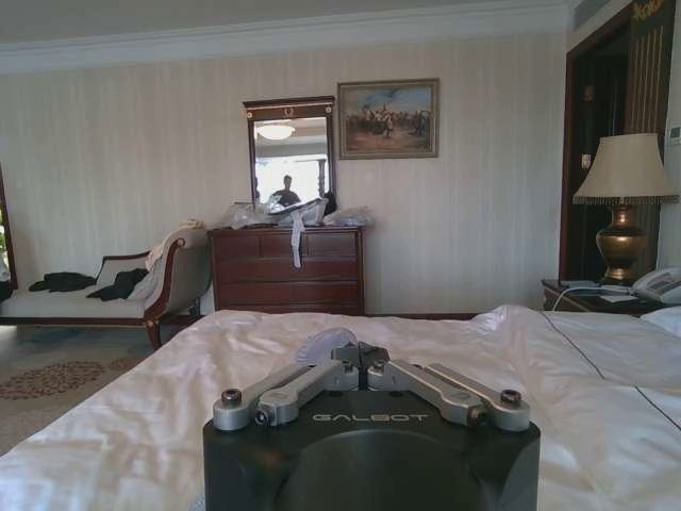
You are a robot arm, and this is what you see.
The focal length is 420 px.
What distance separates point (288,117) from the camera in feet? Round it. Roughly 11 feet
What distance is point (128,324) from the camera at in feet? Round it. Roughly 10 feet
Does the gap between the lens and point (231,136) exceed 27 feet? No
Guess how far point (640,248) is from the lens. Give it in feet. Round it. Roughly 7 feet
Work out how far point (38,397) is from the camera's viewpoint. Give it in feet. Round it. Roughly 8 feet
how far away is point (665,119) from the camera in this shot
Give it in feet. Round it. Roughly 7 feet
What is the distance between the camera and point (636,216) in feet? Round it. Roughly 7 feet
